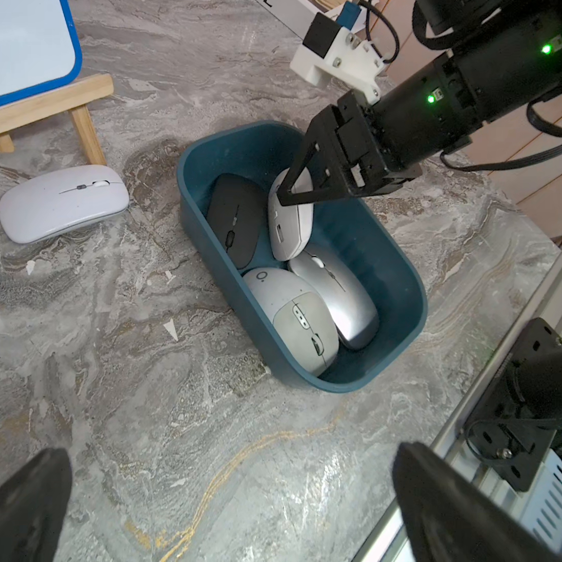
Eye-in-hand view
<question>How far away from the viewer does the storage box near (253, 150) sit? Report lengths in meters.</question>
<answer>Its depth is about 0.370 m.</answer>
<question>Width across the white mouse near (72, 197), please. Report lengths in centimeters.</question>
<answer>I'd put it at 5.7 cm.</answer>
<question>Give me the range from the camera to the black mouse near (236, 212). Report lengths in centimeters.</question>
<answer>About 34.5 cm.</answer>
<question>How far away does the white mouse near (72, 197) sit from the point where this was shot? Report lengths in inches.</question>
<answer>Roughly 12.0 in from the viewpoint.</answer>
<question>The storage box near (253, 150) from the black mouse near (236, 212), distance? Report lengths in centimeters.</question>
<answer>I'd say 7.3 cm.</answer>
